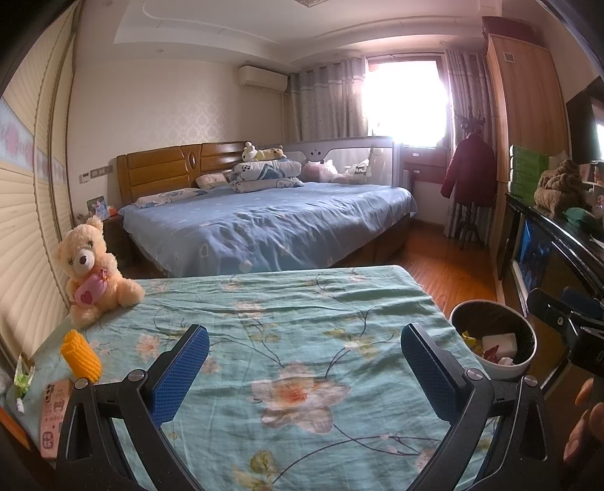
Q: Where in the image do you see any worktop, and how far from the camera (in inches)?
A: x=302, y=340, 12.9in
